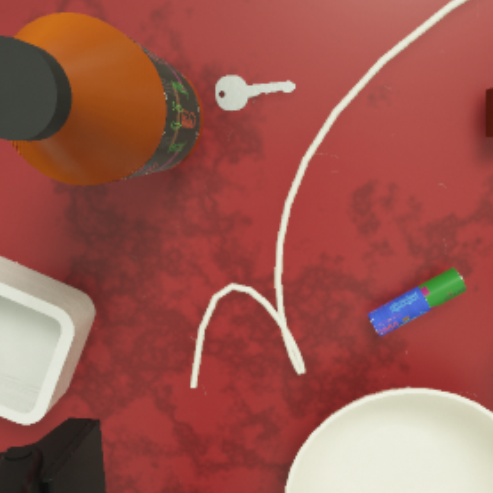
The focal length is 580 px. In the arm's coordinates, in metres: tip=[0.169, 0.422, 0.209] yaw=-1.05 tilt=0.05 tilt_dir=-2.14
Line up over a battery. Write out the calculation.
Battery: at (417, 301)
Going straight down, the gripper lands at: (306, 250)
Gap right in the picture ~ 0.074 m
Gap up in the picture ~ -0.031 m
Picture right, in the arm's axes = (cos(yaw), sin(yaw)) = (cos(-1.05), sin(-1.05)) = (0.498, -0.867)
Picture up, in the arm's axes = (-sin(yaw), cos(yaw)) = (0.867, 0.498)
Move = gap right * picture right + gap up * picture up = 0.074 * (0.498, -0.867) + (-0.031) * (0.867, 0.498) = (0.010, -0.080) m
Goal = tip + move = (0.169, 0.422) + (0.010, -0.080) = (0.179, 0.342) m
Length of the move = sqrt(0.010**2 + (-0.080)**2) = 0.081 m
Lined up already (within 0.02 m)? 0.081 >= 0.02, so no
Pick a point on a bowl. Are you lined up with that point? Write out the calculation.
Bowl: at (410, 476)
Going straight down, the gripper lands at: (306, 250)
Gap right in the picture ~ 0.081 m
Gap up in the picture ~ -0.171 m
Picture right, in the arm's axes = (cos(yaw), sin(yaw)) = (cos(-1.05), sin(-1.05)) = (0.498, -0.867)
Picture up, in the arm's axes = (-sin(yaw), cos(yaw)) = (0.867, 0.498)
Move = gap right * picture right + gap up * picture up = 0.081 * (0.498, -0.867) + (-0.171) * (0.867, 0.498) = (-0.108, -0.155) m
Goal = tip + move = (0.169, 0.422) + (-0.108, -0.155) = (0.061, 0.267) m
Length of the move = sqrt((-0.108)**2 + (-0.155)**2) = 0.189 m
Lined up (within 0.02 m)? 0.189 >= 0.02, so no
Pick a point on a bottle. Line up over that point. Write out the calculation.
Bottle: at (95, 102)
Going straight down, the gripper lands at: (306, 250)
Gap right in the picture ~ -0.082 m
Gap up in the picture ~ 0.083 m
Picture right, in the arm's axes = (cos(yaw), sin(yaw)) = (cos(-1.05), sin(-1.05)) = (0.498, -0.867)
Picture up, in the arm's axes = (-sin(yaw), cos(yaw)) = (0.867, 0.498)
Move = gap right * picture right + gap up * picture up = -0.082 * (0.498, -0.867) + 0.083 * (0.867, 0.498) = (0.031, 0.112) m
Goal = tip + move = (0.169, 0.422) + (0.031, 0.112) = (0.200, 0.534) m
Length of the move = sqrt(0.031**2 + 0.112**2) = 0.116 m
Lined up already (within 0.02 m)? 0.116 >= 0.02, so no
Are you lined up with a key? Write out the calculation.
Key: at (244, 91)
Going straight down, the gripper lands at: (306, 250)
Gap right in the picture ~ -0.039 m
Gap up in the picture ~ 0.099 m
Picture right, in the arm's axes = (cos(yaw), sin(yaw)) = (cos(-1.05), sin(-1.05)) = (0.498, -0.867)
Picture up, in the arm's axes = (-sin(yaw), cos(yaw)) = (0.867, 0.498)
Move = gap right * picture right + gap up * picture up = -0.039 * (0.498, -0.867) + 0.099 * (0.867, 0.498) = (0.066, 0.083) m
Goal = tip + move = (0.169, 0.422) + (0.066, 0.083) = (0.235, 0.505) m
Length of the move = sqrt(0.066**2 + 0.083**2) = 0.106 m
Lined up (within 0.02 m)? 0.106 >= 0.02, so no
